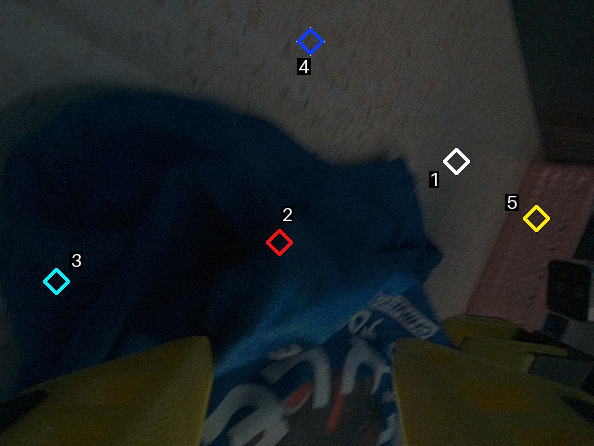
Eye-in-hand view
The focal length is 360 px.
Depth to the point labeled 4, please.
Approximately 14.9 cm
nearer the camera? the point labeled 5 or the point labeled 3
The point labeled 3
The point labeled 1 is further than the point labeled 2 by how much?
Approximately 21.1 cm
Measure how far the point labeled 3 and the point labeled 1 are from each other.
Approximately 30.5 cm
